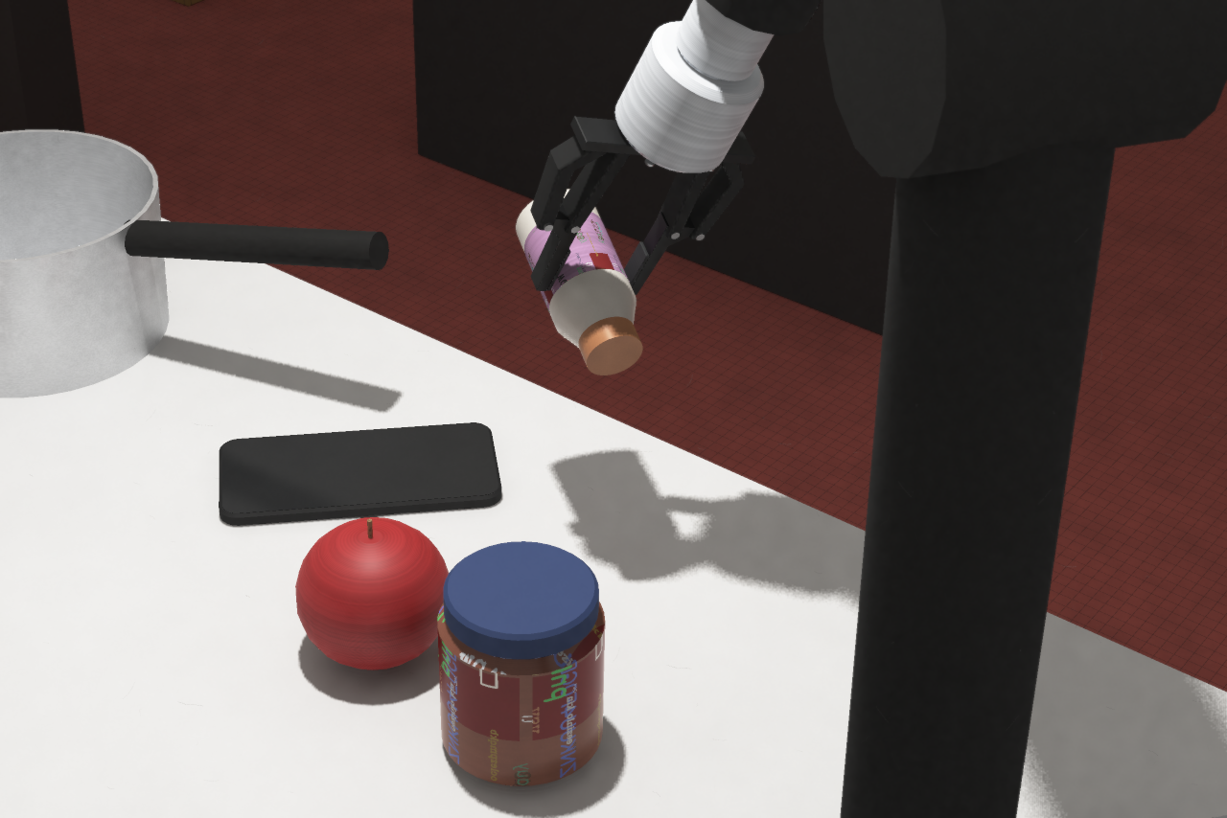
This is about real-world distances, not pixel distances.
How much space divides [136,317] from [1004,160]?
79.8cm

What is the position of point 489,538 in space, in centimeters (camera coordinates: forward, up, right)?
(116.0, -7.1, -6.8)

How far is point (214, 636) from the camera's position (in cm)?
108.8

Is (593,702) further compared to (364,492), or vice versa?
(364,492)

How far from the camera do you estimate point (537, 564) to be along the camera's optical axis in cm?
99.0

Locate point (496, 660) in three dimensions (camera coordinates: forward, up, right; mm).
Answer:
(957, -114, -53)

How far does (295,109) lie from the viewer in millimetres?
3153

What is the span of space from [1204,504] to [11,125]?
1566mm

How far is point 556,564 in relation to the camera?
3.248ft

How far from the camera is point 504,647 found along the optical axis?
95.0 centimetres

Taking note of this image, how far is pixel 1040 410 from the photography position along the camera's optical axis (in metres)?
0.642

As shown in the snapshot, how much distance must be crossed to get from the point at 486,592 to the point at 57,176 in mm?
548

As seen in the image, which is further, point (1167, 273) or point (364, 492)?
point (1167, 273)

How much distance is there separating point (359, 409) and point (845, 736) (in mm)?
384

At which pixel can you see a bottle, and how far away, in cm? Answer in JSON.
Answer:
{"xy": [589, 295], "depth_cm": 106.0}

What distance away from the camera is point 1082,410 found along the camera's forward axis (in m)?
2.526

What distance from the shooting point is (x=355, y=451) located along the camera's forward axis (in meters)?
1.212

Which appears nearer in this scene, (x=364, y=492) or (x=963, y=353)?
(x=963, y=353)
